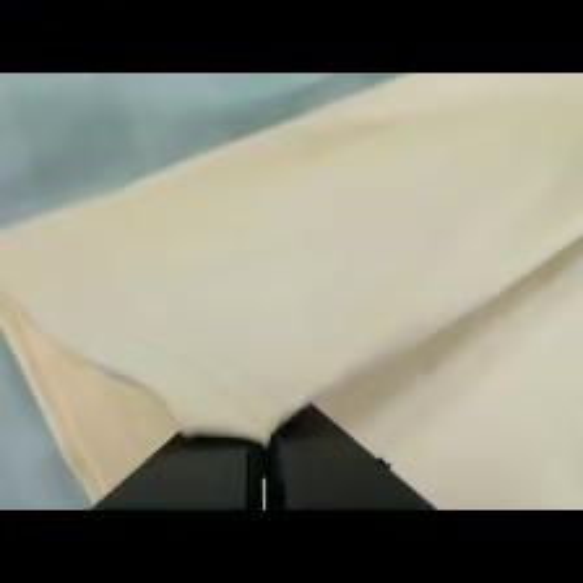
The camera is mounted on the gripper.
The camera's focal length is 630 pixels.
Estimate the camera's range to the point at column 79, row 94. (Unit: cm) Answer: 22.6 cm
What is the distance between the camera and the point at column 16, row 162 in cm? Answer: 21.6 cm
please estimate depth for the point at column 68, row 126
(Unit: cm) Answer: 22.4 cm
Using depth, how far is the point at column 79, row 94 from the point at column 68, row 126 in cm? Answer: 1.2 cm
